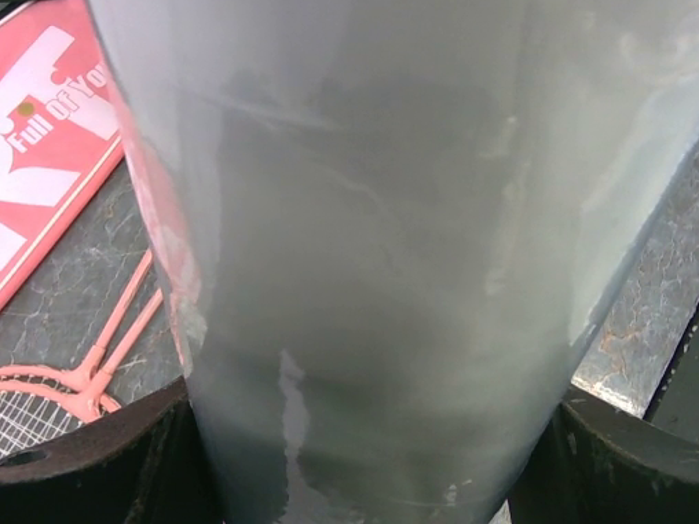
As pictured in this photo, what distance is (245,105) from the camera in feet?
0.178

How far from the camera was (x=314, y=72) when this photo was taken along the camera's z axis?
0.167 feet

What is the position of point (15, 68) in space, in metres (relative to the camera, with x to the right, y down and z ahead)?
(-0.253, -0.147, 0.425)

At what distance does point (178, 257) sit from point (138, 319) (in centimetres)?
31.9

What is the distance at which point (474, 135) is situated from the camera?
0.053 meters

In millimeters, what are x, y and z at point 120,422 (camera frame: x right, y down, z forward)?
(-38, 27, 89)

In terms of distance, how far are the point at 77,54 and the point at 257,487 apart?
17.03 inches

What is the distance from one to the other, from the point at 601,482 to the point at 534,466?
2.8cm

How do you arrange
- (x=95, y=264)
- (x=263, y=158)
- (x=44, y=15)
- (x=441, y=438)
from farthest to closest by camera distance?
(x=44, y=15)
(x=95, y=264)
(x=441, y=438)
(x=263, y=158)

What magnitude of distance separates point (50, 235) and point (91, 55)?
14.6 centimetres

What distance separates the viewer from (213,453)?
100mm

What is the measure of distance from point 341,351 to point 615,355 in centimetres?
31.5

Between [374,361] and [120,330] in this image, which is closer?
[374,361]

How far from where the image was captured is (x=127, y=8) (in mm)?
56

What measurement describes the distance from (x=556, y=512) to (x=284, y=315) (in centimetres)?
6.3

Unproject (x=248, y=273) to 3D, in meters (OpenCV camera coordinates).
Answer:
(-0.012, 0.001, 0.066)

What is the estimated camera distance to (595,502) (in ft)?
0.254

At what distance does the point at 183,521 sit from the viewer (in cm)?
9.6

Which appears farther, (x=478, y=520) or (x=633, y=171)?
(x=478, y=520)

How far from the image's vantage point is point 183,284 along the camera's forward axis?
0.246ft

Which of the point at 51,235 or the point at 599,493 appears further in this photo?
the point at 51,235

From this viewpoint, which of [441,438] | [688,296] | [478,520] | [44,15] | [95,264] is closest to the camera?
[441,438]

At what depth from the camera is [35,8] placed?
444 millimetres
